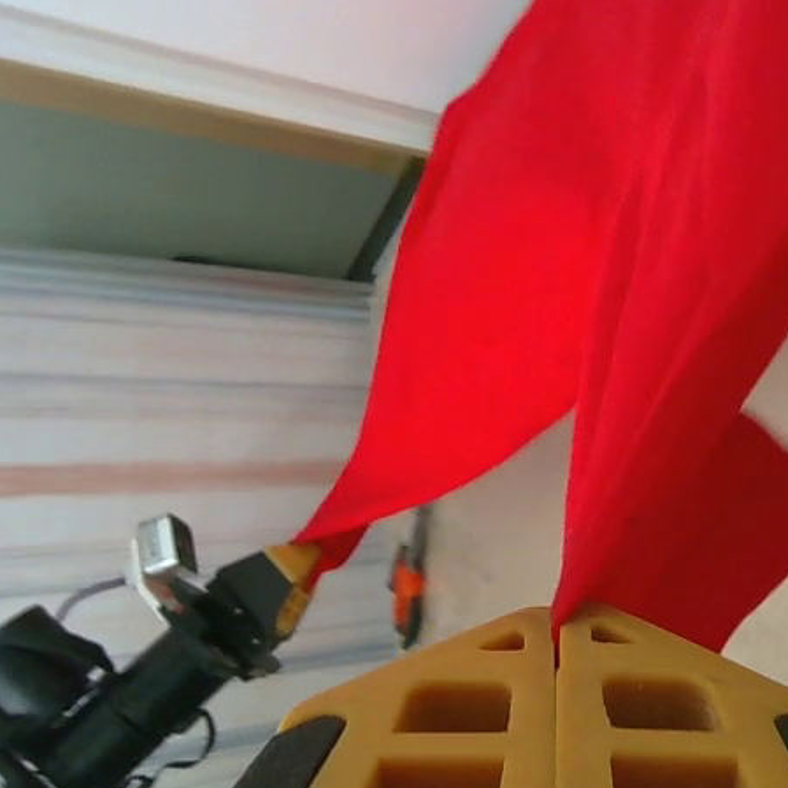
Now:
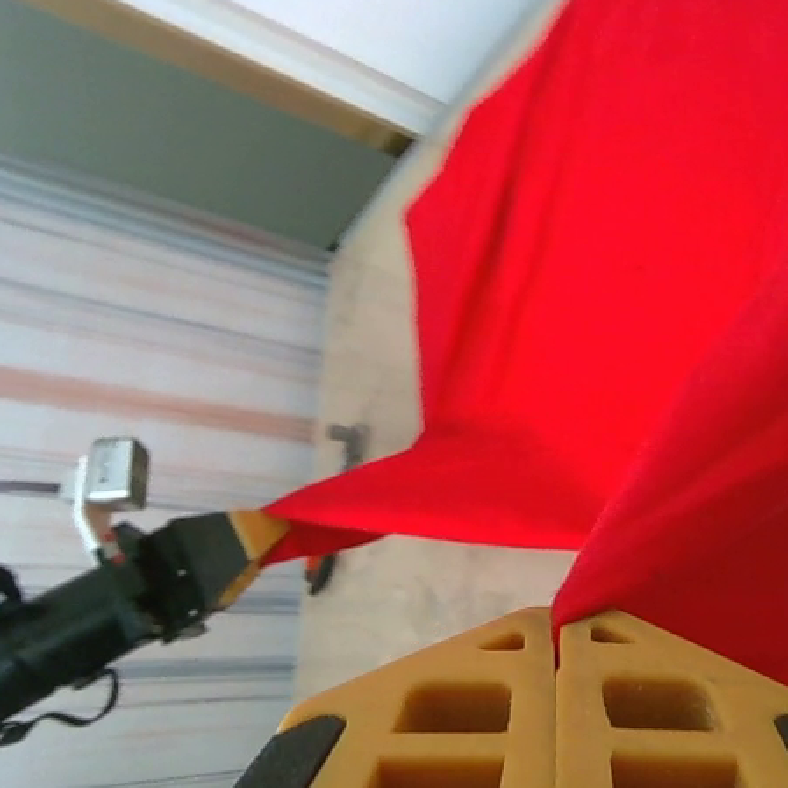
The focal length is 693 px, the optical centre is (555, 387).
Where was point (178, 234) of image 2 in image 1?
[216, 296]
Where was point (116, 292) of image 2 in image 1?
[168, 367]
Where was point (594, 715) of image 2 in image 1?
on the gripper
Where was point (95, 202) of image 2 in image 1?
[132, 281]
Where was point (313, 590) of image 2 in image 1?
[406, 644]
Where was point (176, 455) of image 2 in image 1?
[251, 520]
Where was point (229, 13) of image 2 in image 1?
[223, 73]
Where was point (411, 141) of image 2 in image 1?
[424, 160]
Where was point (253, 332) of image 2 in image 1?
[306, 381]
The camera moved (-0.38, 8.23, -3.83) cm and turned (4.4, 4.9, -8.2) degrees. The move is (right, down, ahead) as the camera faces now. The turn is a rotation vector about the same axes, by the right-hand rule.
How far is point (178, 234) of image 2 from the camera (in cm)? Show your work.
In image 1: (216, 296)
Lens distortion: small
Without the rotation = (216, 296) rotated by (-4.4, -4.9, 8.2) degrees = (157, 293)
Parallax in y = 293 − 234 = 59 px
Pixels from centre = 293 − 387 = -94 px
Depth = (focal length × move down − pixels from centre × move ahead) ÷ parallax = (693 × 8.23 − (-94) × (-3.83)) ÷ 59 = (5703.39 − 360.02) ÷ 59 = 5343.37 ÷ 59 = 90.6 cm
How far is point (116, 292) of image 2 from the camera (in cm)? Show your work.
In image 1: (168, 367)
Lens distortion: small
Without the rotation = (168, 367) rotated by (-4.4, -4.9, 8.2) degrees = (91, 358)
Parallax in y = 358 − 292 = 66 px
Pixels from centre = 358 − 387 = -29 px
Depth = (focal length × move down − pixels from centre × move ahead) ÷ parallax = (693 × 8.23 − (-29) × (-3.83)) ÷ 66 = (5703.39 − 111.07) ÷ 66 = 5592.32 ÷ 66 = 84.7 cm
